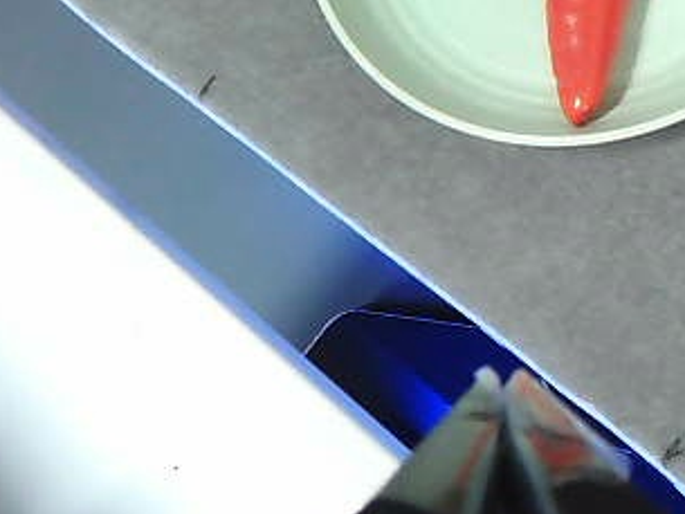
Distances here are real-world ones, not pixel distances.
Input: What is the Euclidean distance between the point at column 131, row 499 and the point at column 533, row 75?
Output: 8.4 inches
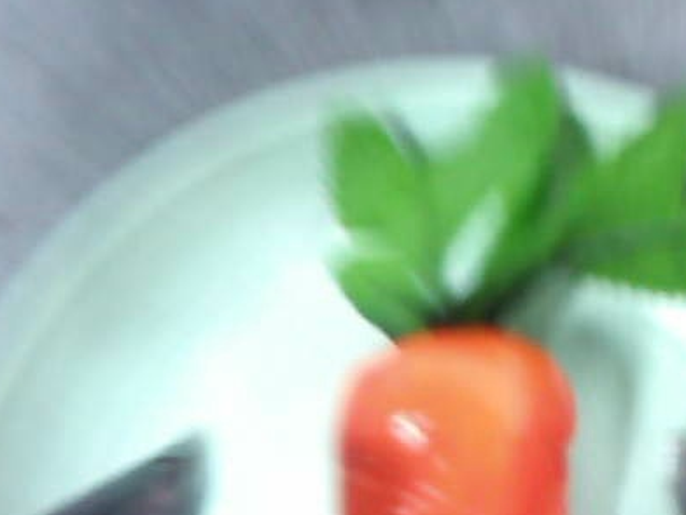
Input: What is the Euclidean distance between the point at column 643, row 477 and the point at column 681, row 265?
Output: 1.6 inches
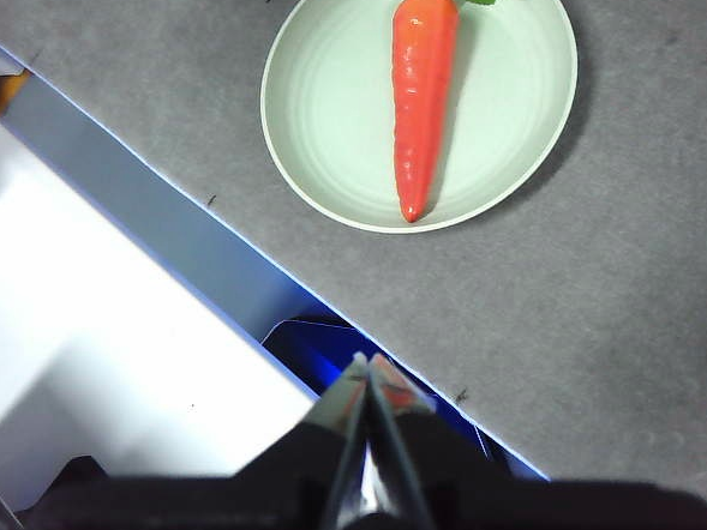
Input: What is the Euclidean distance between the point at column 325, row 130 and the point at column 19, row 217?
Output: 10.4 inches
